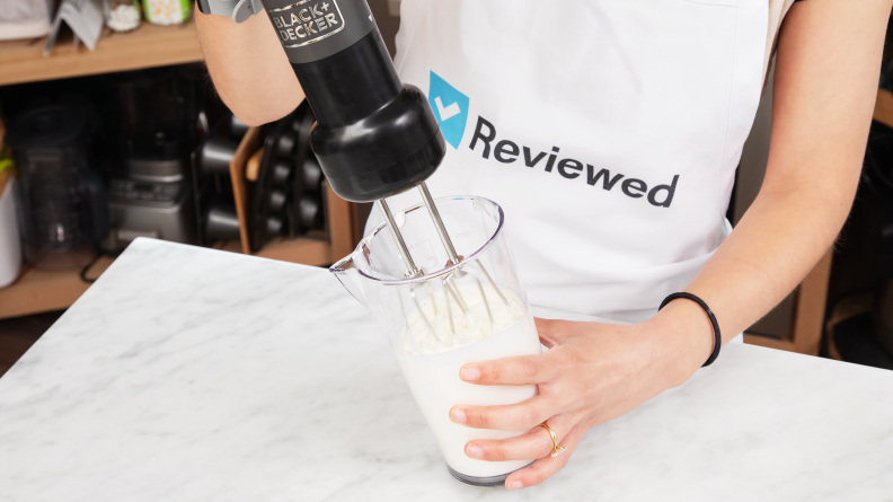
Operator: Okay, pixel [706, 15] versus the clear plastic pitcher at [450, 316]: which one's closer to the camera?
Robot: clear plastic pitcher at [450, 316]
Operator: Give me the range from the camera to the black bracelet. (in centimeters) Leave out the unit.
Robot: 90.0
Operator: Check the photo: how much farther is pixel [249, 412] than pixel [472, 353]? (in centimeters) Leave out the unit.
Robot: 12.2
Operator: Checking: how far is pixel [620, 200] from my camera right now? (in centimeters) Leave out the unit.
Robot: 103.0
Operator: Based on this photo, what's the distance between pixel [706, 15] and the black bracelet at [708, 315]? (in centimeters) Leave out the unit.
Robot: 24.9
